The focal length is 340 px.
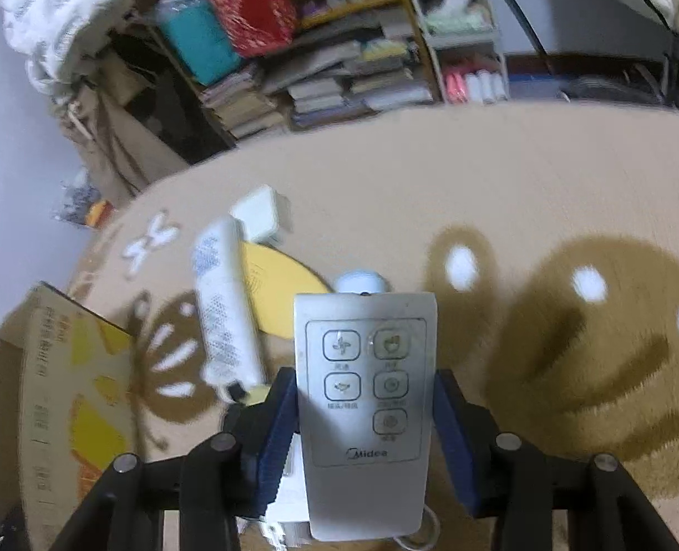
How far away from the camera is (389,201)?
24.4 centimetres

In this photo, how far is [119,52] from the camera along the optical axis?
0.75m

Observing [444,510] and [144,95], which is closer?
[444,510]

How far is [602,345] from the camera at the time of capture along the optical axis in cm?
13.3

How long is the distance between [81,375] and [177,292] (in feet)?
0.38

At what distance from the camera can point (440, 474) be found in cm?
14.2

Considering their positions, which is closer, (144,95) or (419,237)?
(419,237)

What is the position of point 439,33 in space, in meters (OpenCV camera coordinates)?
(0.229, -0.591, 0.650)

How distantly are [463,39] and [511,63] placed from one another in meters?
0.42

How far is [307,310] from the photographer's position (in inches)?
4.30

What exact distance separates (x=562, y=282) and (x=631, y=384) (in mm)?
69

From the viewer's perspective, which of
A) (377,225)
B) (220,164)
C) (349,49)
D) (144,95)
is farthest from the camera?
(144,95)

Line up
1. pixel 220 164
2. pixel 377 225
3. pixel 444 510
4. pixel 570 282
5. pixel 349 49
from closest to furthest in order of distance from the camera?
pixel 444 510 < pixel 570 282 < pixel 377 225 < pixel 220 164 < pixel 349 49

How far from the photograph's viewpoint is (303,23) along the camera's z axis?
70.6 cm

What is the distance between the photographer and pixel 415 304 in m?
0.11

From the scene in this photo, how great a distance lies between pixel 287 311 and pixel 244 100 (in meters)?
0.92

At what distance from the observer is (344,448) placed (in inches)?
4.17

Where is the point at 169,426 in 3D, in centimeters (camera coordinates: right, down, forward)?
(-13.0, 11.1, 21.7)

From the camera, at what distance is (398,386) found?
0.11 meters

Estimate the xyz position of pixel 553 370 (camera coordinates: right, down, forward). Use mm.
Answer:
(106, 47, 142)

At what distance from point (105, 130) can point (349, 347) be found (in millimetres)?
1155

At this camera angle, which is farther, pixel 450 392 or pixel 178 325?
pixel 178 325

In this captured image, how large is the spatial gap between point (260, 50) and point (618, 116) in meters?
0.80
